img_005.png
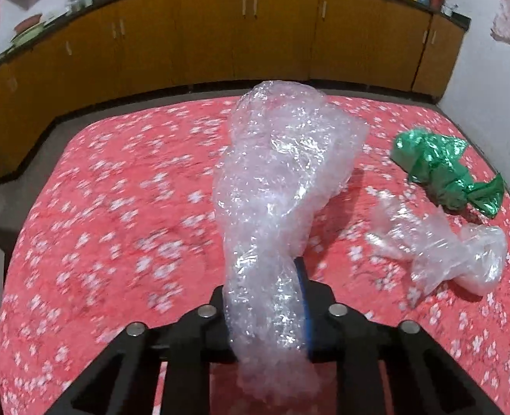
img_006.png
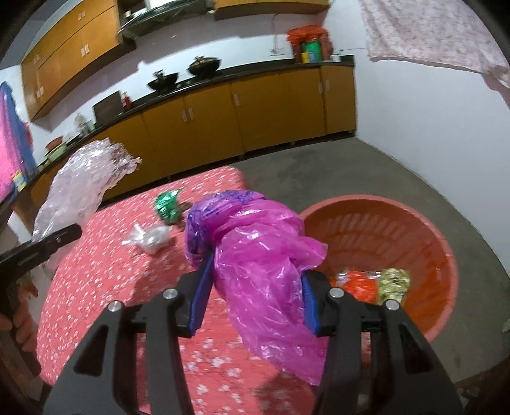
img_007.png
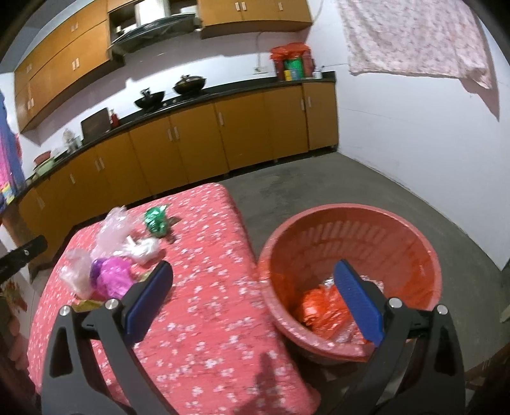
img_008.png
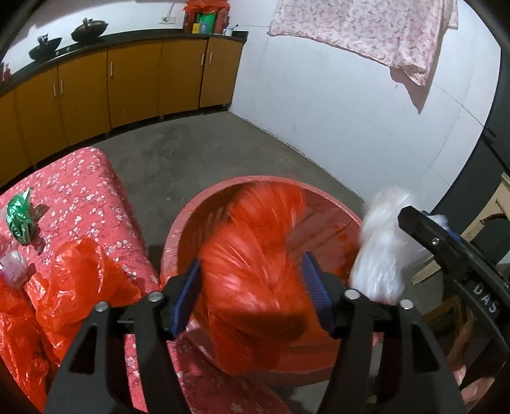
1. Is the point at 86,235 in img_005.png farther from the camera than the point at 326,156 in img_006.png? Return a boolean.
False
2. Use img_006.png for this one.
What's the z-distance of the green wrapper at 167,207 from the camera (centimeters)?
32.5 cm
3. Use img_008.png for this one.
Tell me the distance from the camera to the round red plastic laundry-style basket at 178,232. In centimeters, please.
19.9 cm
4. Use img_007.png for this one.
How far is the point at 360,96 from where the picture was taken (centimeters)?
127.1 cm
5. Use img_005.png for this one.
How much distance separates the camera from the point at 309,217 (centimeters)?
9.8 cm
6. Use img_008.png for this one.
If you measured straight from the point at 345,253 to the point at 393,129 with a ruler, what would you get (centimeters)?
102.0 cm
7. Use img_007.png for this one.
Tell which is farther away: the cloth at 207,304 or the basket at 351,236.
The basket
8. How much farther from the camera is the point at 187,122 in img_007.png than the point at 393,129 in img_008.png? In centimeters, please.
54.1 cm
